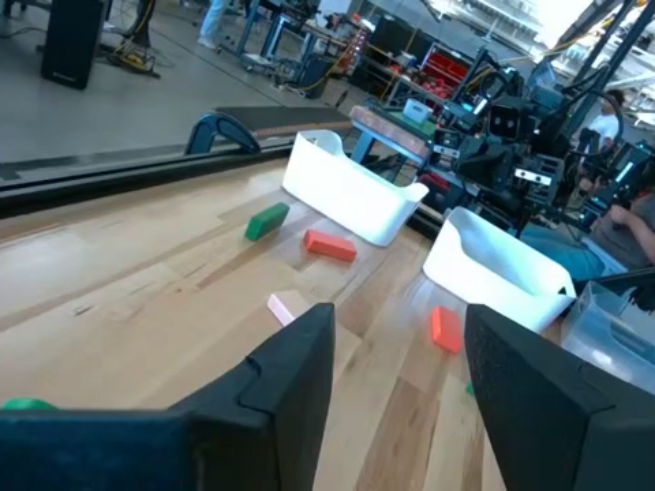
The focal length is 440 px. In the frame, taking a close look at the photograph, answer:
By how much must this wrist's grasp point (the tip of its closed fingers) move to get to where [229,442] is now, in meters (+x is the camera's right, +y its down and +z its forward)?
(-0.030, 0.000, -0.063)

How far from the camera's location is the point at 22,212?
367 mm

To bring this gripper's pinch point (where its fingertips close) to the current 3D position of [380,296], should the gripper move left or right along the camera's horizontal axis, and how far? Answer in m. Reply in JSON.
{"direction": "right", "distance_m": 0.041}

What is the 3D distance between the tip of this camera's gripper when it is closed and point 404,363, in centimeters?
32.4

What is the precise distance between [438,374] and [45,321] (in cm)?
32.2

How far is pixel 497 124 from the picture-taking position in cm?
56.6

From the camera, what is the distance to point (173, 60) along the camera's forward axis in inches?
178.52

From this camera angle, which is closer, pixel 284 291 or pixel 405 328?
pixel 284 291

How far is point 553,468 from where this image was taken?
0.06m

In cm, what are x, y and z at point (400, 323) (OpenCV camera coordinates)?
(7.9, 8.5, 47.2)

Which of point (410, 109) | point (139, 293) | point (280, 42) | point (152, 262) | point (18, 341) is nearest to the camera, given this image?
point (18, 341)

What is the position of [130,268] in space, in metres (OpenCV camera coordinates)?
(-0.157, 0.018, 0.368)

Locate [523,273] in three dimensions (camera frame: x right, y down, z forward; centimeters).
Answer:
(30.6, 4.4, 66.5)

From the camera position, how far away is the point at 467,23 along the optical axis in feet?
14.06

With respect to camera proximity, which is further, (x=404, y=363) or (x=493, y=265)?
(x=493, y=265)

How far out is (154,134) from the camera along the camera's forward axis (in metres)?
3.02

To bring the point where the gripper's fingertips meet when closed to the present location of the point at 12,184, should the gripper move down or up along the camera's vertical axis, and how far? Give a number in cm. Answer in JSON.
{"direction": "up", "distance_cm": 6.7}

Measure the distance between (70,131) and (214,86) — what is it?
2.17 metres

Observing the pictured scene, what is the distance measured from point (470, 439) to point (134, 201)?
38.4 centimetres

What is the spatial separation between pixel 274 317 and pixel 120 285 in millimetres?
123

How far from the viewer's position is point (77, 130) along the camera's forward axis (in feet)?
8.53

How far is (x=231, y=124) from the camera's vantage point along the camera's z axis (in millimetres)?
664

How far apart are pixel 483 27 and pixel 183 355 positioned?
4836 millimetres

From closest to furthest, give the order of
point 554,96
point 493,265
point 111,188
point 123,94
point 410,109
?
1. point 111,188
2. point 554,96
3. point 493,265
4. point 410,109
5. point 123,94

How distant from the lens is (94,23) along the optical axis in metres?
2.94

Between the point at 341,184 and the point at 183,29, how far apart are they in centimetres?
560.7

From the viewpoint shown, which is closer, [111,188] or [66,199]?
[66,199]
